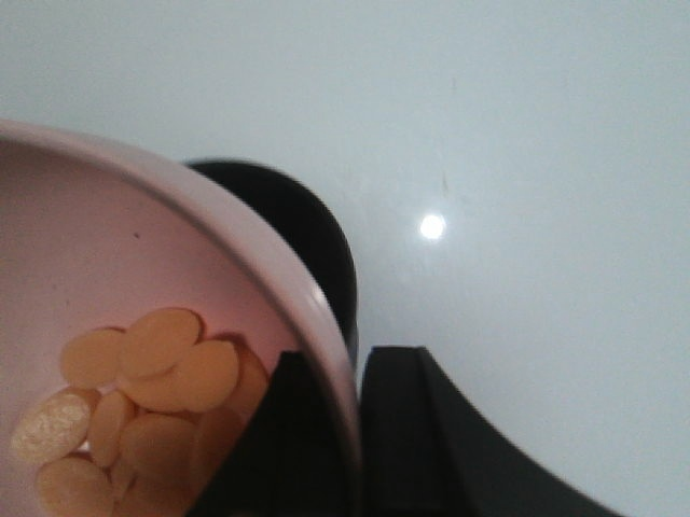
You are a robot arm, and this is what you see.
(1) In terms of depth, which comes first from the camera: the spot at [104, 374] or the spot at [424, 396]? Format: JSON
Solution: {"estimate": "spot at [424, 396]"}
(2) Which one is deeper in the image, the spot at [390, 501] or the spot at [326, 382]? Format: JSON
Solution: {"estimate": "spot at [326, 382]"}
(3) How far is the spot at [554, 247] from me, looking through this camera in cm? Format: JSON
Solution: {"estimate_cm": 37.2}
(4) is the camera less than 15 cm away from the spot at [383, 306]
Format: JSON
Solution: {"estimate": false}
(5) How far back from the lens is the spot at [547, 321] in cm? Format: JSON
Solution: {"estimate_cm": 34.8}
